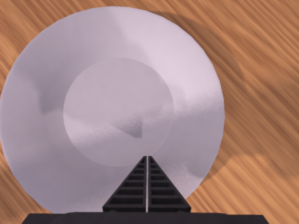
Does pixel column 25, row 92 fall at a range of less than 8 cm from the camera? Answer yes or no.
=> no
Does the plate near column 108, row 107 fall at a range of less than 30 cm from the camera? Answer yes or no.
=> yes
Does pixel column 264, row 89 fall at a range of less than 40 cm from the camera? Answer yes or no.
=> yes
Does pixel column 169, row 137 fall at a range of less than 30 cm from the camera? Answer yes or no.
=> yes
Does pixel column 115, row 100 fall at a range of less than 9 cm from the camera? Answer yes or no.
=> no
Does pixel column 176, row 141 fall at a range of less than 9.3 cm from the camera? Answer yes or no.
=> no
